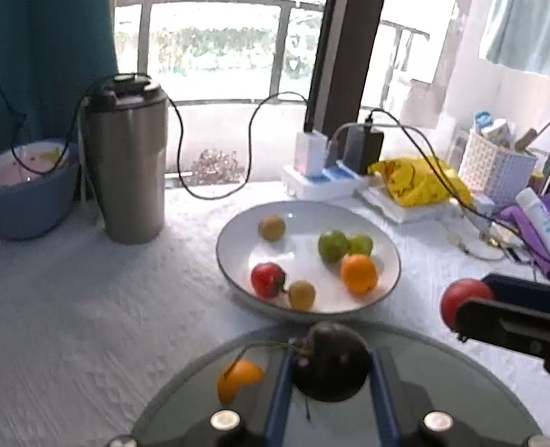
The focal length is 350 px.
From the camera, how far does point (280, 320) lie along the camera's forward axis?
281 mm

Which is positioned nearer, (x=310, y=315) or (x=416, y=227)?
(x=310, y=315)

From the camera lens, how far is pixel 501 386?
21.6cm

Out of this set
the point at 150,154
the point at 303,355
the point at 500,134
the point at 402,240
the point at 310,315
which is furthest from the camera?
the point at 500,134

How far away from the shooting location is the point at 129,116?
28.1 cm

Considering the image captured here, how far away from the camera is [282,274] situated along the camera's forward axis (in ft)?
0.95

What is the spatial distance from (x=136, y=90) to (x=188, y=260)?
0.18 m

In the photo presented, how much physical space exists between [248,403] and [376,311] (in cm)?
23.5

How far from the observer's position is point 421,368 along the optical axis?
0.24 metres

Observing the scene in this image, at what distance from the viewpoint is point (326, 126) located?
1.781ft

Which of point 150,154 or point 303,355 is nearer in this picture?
point 303,355

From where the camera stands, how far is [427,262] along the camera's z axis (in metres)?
0.36

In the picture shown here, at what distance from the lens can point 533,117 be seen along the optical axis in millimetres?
1172

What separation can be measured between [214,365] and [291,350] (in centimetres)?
14.6

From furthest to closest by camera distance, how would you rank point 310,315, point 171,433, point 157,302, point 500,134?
point 500,134, point 157,302, point 310,315, point 171,433

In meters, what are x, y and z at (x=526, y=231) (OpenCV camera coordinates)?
(0.347, 0.000, 0.387)

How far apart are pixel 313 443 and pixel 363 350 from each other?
12.4 centimetres

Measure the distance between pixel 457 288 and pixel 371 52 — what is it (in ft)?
1.53

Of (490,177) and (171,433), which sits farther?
(490,177)

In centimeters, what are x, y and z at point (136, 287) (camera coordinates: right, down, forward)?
(-13.1, 5.5, 30.0)

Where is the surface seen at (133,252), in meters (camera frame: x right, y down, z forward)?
(-0.151, 0.027, 0.343)

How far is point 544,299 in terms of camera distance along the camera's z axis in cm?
12.0

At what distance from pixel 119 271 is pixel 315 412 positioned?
0.23 metres
